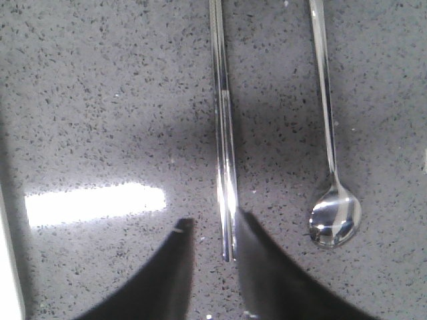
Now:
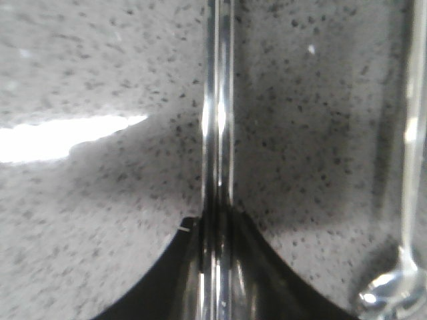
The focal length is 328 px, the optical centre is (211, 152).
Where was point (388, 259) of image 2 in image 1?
[329, 192]
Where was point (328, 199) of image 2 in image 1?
[285, 149]
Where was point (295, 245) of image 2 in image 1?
[267, 181]
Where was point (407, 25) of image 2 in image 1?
[315, 47]
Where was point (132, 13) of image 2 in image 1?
[171, 42]
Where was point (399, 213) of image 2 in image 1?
[330, 159]
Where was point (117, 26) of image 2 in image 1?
[163, 49]
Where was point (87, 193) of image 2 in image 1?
[139, 144]
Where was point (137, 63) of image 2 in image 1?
[172, 67]
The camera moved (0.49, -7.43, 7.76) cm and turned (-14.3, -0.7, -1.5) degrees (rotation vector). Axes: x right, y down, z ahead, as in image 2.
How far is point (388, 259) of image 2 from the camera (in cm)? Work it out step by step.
Match in image 1: (329, 192)
Lens distortion: small
Without the rotation = (329, 192) rotated by (14.3, 0.7, 1.5) degrees = (334, 113)
Shift in y = 113 - 259 = -146 px
Pixels from centre = 113 - 152 = -39 px
Depth = (focal length * move down - pixels from centre * move ahead) / shift = (328 * (-7.43) - (-39) * 7.76) / (-146) = (-2437.04 - (-302.64)) / (-146) = -2134.4 / (-146) = 14.6 cm
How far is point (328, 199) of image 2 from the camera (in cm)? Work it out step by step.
Match in image 1: (285, 149)
Lens distortion: small
Without the rotation = (285, 149) rotated by (14.3, 0.7, 1.5) degrees = (293, 67)
Shift in y = 67 - 199 = -132 px
Pixels from centre = 67 - 152 = -85 px
Depth = (focal length * move down - pixels from centre * move ahead) / shift = (328 * (-7.43) - (-85) * 7.76) / (-132) = (-2437.04 - (-659.6)) / (-132) = -1777.44 / (-132) = 13.5 cm
